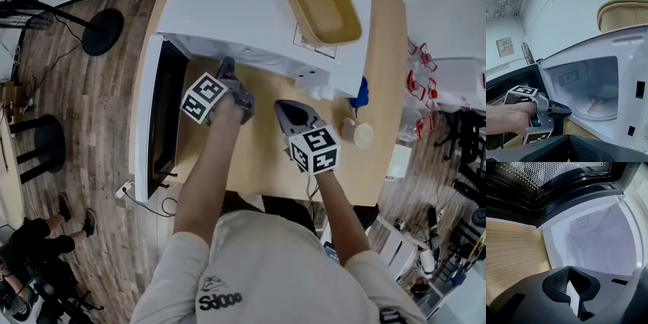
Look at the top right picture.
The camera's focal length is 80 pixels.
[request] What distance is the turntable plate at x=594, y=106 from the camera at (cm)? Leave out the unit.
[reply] 28.5
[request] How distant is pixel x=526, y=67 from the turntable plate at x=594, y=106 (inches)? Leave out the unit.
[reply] 11.5
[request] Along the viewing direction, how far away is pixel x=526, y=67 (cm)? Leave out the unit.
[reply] 29.0
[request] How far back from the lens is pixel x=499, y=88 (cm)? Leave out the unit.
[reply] 23.4
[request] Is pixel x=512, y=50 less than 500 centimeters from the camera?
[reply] Yes
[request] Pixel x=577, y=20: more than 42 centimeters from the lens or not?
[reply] Yes
